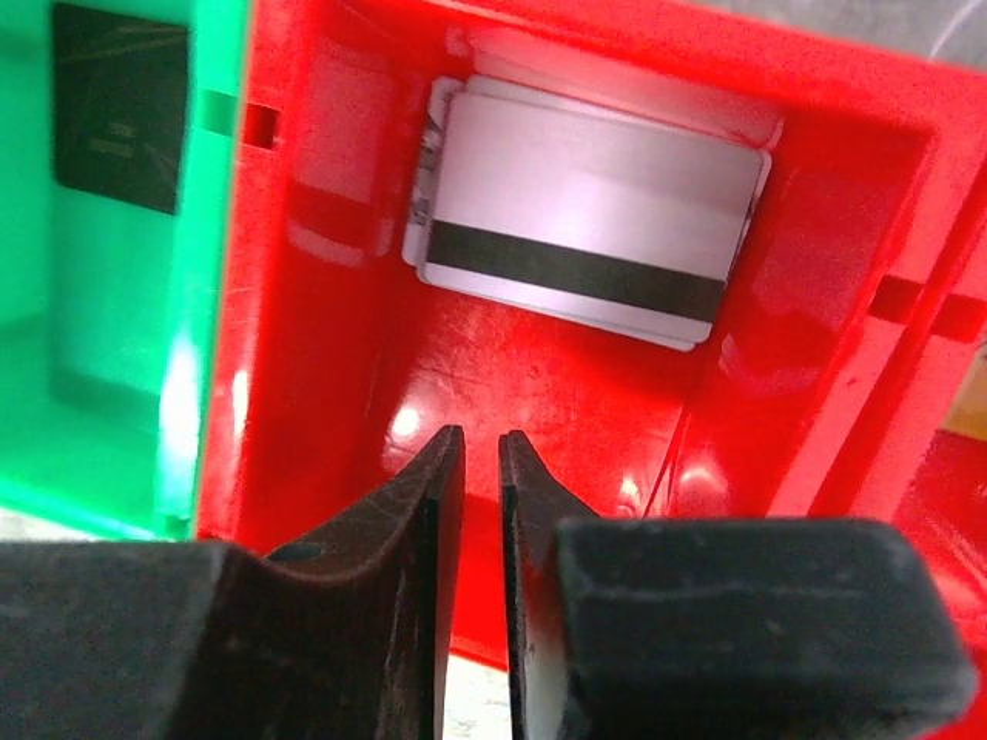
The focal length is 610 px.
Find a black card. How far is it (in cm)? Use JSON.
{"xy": [121, 108], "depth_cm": 18.5}
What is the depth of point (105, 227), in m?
0.20
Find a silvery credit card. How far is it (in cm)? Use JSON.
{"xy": [586, 232], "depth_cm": 17.4}
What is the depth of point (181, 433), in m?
0.13
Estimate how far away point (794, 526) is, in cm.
3.4
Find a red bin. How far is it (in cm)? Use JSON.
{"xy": [324, 386], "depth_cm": 15.9}
